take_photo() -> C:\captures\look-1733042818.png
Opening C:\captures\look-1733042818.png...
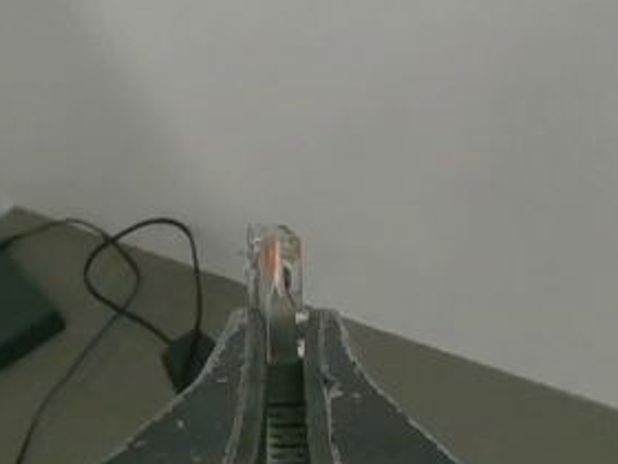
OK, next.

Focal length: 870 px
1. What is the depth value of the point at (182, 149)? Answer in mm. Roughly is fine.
approx. 698 millimetres
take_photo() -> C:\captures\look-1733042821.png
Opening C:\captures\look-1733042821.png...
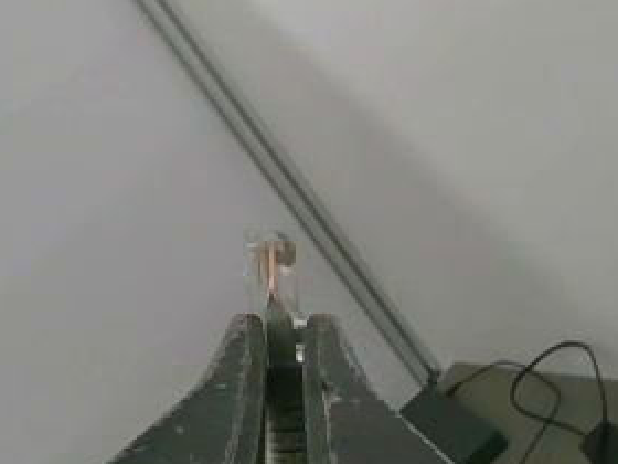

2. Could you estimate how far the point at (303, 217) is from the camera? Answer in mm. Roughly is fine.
approx. 1064 millimetres
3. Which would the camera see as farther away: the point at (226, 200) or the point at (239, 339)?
the point at (226, 200)
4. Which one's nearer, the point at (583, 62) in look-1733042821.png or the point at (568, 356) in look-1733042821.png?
the point at (583, 62) in look-1733042821.png
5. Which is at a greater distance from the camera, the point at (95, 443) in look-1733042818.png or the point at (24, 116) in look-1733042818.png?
the point at (24, 116) in look-1733042818.png
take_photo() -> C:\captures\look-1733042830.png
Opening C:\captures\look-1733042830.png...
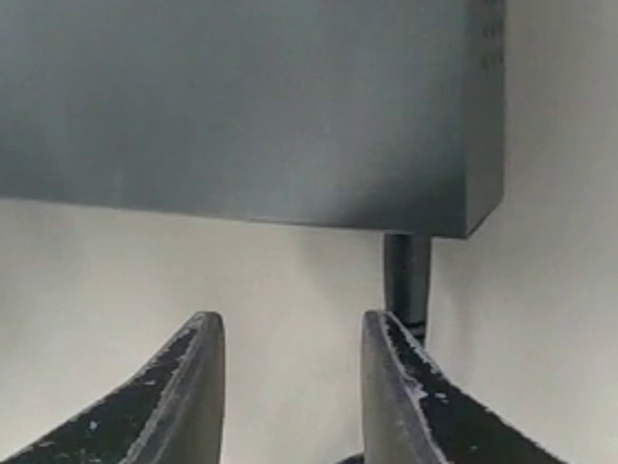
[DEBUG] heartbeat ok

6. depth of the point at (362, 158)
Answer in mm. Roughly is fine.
approx. 134 millimetres
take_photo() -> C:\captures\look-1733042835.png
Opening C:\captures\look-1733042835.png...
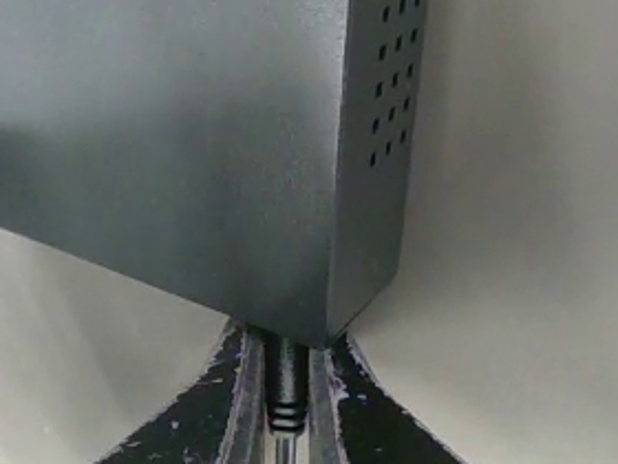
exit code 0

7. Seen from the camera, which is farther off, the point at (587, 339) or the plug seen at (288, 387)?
the point at (587, 339)
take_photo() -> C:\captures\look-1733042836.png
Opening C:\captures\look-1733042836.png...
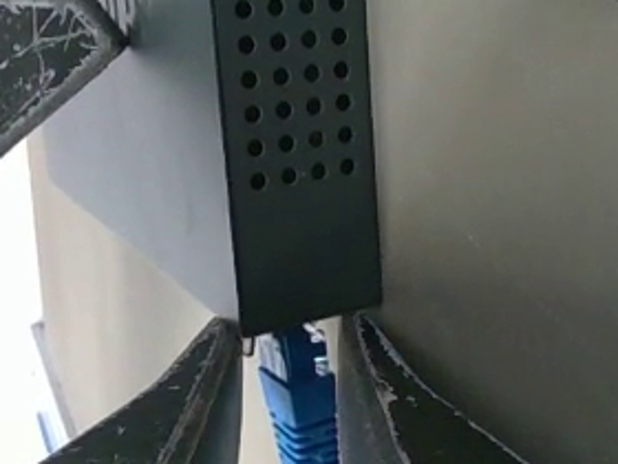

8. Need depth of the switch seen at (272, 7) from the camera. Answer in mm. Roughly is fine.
approx. 126 millimetres
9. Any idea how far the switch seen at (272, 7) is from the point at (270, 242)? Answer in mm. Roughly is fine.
approx. 35 millimetres
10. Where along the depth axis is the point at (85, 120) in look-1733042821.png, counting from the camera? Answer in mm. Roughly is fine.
approx. 935 millimetres
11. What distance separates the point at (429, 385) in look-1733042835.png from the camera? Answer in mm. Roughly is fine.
approx. 149 millimetres
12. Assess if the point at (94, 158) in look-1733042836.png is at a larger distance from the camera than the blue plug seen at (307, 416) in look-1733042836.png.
yes
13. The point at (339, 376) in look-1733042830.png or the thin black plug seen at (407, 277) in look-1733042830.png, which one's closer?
the thin black plug seen at (407, 277) in look-1733042830.png
